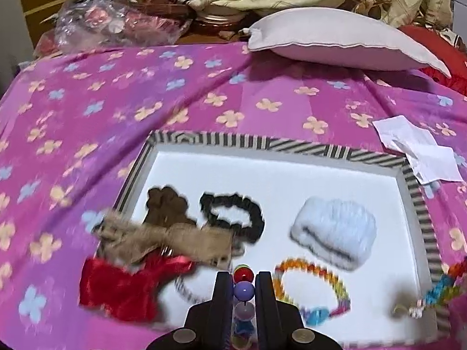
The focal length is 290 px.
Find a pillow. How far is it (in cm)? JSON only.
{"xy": [331, 36], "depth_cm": 42.0}
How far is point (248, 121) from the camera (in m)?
0.41
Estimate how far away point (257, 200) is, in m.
0.32
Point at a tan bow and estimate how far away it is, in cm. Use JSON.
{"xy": [130, 242], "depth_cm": 23.1}
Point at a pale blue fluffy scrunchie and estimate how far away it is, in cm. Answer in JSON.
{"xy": [336, 229], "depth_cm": 25.2}
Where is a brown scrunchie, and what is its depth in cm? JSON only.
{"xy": [166, 206], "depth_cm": 28.1}
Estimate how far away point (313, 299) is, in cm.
25.0
